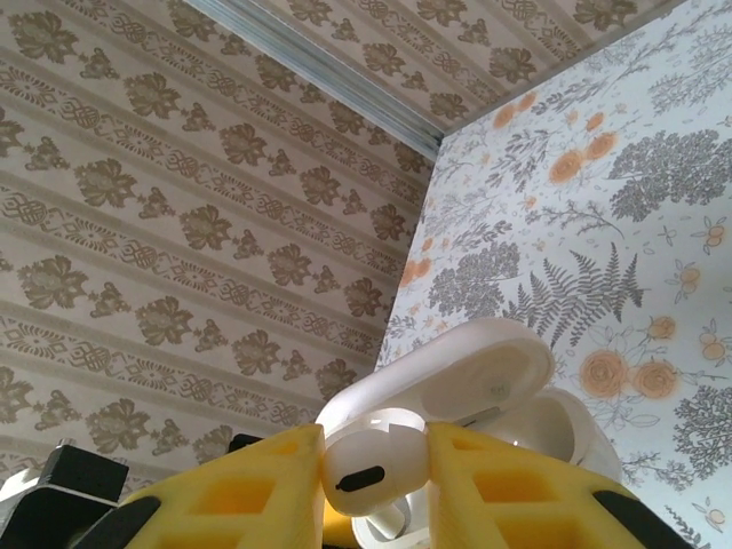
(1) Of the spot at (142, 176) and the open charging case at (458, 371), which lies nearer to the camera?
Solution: open charging case at (458, 371)
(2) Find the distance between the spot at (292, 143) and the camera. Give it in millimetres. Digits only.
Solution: 718
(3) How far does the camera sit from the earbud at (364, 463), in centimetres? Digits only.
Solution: 8.1
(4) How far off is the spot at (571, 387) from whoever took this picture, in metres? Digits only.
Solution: 0.379
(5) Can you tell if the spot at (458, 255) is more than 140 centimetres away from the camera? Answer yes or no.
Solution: No
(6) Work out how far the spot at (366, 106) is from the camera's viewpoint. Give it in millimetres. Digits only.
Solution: 775
